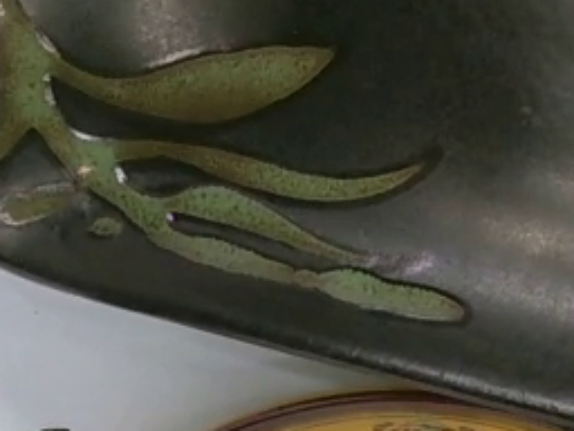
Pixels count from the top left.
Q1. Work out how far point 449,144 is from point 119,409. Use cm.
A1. Point 119,409 lies at a distance from point 449,144 of about 8.9 cm.

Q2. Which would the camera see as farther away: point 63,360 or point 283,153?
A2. For point 63,360 versus point 283,153, the deeper object is point 63,360.

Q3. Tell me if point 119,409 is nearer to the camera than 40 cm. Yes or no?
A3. yes

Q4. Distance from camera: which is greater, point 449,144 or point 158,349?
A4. Of point 449,144 and point 158,349, the more distant from the viewpoint is point 158,349.

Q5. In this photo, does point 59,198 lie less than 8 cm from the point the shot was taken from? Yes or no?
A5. no

